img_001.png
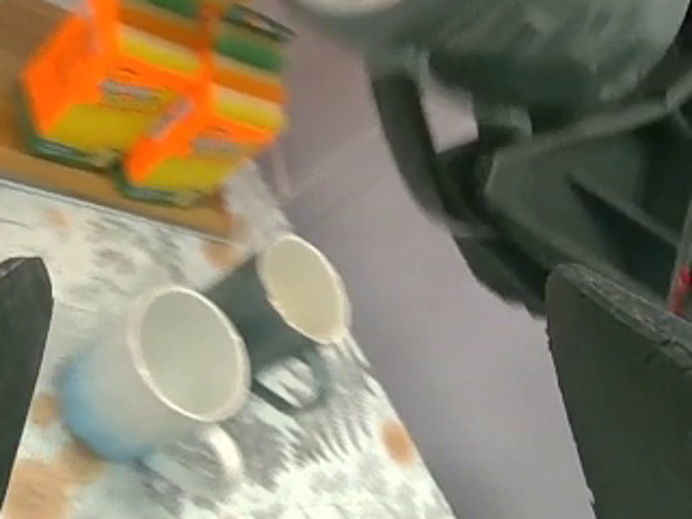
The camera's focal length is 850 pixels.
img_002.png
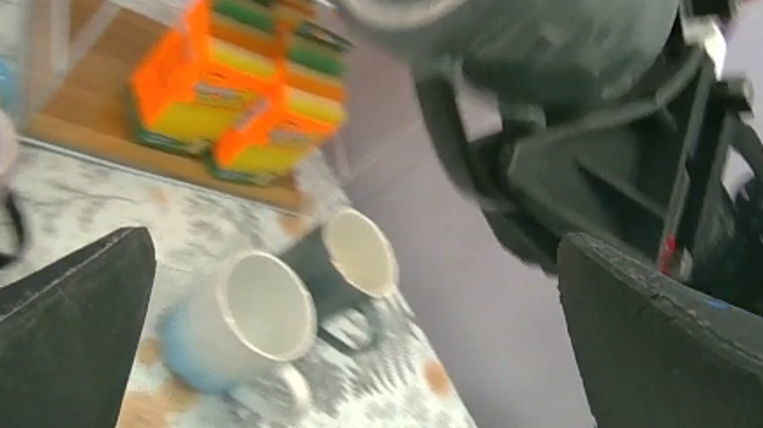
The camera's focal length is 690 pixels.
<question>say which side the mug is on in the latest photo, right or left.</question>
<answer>left</answer>
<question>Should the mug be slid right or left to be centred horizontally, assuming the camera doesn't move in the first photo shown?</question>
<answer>right</answer>
